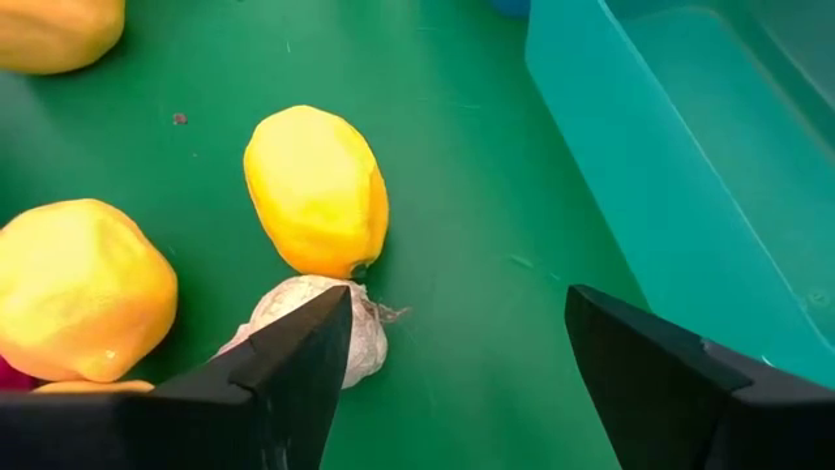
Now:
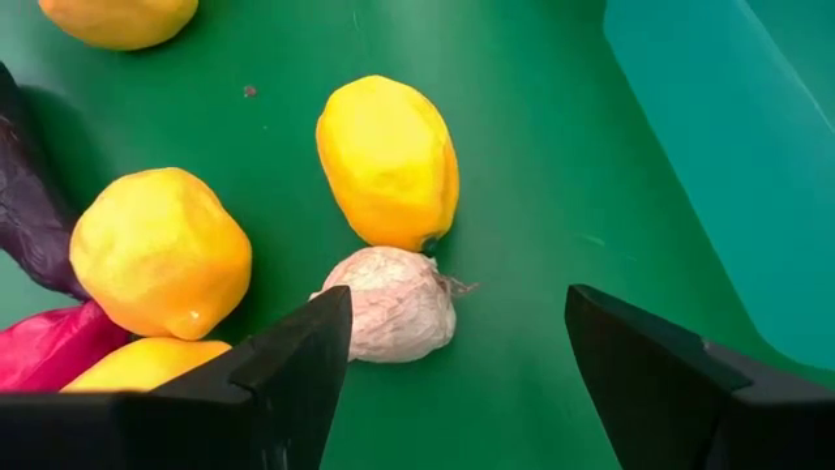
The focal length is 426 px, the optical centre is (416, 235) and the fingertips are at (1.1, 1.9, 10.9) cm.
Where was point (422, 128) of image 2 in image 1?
[347, 159]
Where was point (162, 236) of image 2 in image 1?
[73, 273]
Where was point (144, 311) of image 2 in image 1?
[49, 354]
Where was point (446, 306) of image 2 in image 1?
[376, 332]
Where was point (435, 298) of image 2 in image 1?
[363, 325]
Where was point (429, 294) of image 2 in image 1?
[358, 321]
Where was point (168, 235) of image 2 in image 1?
[81, 271]
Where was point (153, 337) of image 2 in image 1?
[61, 381]
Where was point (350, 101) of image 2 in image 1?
[275, 132]
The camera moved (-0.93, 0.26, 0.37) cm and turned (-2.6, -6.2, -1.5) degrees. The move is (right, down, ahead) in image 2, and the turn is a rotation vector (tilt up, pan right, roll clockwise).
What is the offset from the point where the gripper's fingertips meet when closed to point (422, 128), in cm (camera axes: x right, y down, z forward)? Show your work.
Match in image 1: (347, 159)
Lens distortion: small
Corrected for the turn = (347, 159) rotated by (2.6, 6.2, 1.5) degrees = (396, 139)
Shift in x = 396 − 422 = -26 px
Pixels from centre = 396 − 416 = -20 px
Depth = (focal length × move right − pixels from centre × move ahead) ÷ shift = (426 × (-0.93) − (-20) × 0.37) ÷ (-26) = (-396.18 − (-7.4)) ÷ (-26) = -388.78 ÷ (-26) = 15.0 cm
Right of the camera = (x − centre x) × depth ÷ focal length = (422 − 416) × 15.0 ÷ 426 = 0.2 cm
Down from the camera = (y − centre y) × depth ÷ focal length = (128 − 235) × 15.0 ÷ 426 = -3.8 cm
From the fingertips = (right, down, depth) − fingertips = (0.2, -3.8, 15.0) − (1.1, 1.9, 10.9) = (-0.9, -5.7, 4.1) cm
Would closing now pinch that exact spot? no
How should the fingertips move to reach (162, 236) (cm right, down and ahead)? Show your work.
Match in image 1: (73, 273)
Lens distortion: small, but the point shifts too little to triangulate reliably
Depth ≈ 14.2 cm
Right of the camera = (x − centre x) × depth ÷ focal length = (162 − 416) × 14.2 ÷ 426 = -8.5 cm
Down from the camera = (y − centre y) × depth ÷ focal length = (236 − 235) × 14.2 ÷ 426 = 0.0 cm
From the fingertips = (right, down, depth) − fingertips = (-8.5, 0.0, 14.2) − (1.1, 1.9, 10.9) = (-9.6, -1.9, 3.3) cm
Would closing now pinch that exact spot? no
